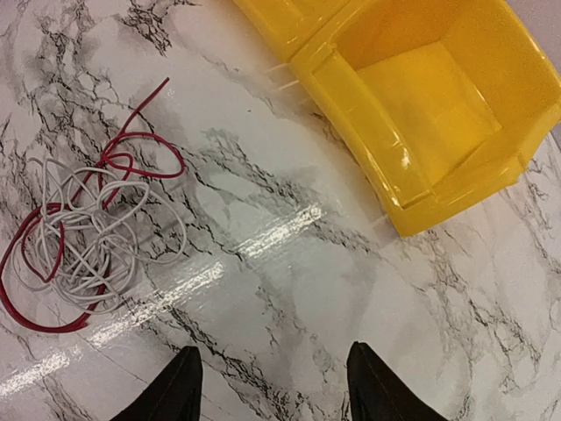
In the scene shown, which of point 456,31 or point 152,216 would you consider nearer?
point 152,216

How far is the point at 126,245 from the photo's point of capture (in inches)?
6.21

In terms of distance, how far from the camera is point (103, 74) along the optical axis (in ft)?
0.58

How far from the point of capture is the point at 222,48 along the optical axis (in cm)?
19.2

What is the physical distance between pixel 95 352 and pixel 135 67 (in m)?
0.19

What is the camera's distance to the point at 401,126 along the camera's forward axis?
0.631 feet

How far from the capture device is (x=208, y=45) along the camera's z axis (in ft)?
0.63

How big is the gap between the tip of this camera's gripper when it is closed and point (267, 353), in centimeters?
7.0

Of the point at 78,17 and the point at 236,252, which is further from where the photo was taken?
the point at 78,17

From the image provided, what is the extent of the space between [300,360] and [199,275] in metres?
0.07

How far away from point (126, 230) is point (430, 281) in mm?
192

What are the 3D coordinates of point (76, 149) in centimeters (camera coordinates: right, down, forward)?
(-12.8, -3.8, 16.6)

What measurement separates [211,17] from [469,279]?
10.73 inches

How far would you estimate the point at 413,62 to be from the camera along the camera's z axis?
0.21 m

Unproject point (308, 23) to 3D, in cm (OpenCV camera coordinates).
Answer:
(2.0, -10.2, 14.6)

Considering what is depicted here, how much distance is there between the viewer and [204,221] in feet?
0.55

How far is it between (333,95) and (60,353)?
0.22 m

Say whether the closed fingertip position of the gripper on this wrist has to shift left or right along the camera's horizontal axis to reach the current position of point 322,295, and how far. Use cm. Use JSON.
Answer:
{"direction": "right", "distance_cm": 2.7}

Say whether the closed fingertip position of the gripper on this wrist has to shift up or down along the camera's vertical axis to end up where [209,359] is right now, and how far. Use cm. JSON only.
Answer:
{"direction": "down", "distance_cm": 3.2}

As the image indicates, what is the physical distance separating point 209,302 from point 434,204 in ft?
0.42

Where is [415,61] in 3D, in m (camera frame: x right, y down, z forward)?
(0.116, -0.119, 0.207)

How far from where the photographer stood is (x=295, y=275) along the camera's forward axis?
0.549ft

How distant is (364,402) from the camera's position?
7.9 centimetres

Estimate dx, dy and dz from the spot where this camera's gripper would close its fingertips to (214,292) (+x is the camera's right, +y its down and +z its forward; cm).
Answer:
(-3.4, -0.5, 6.6)
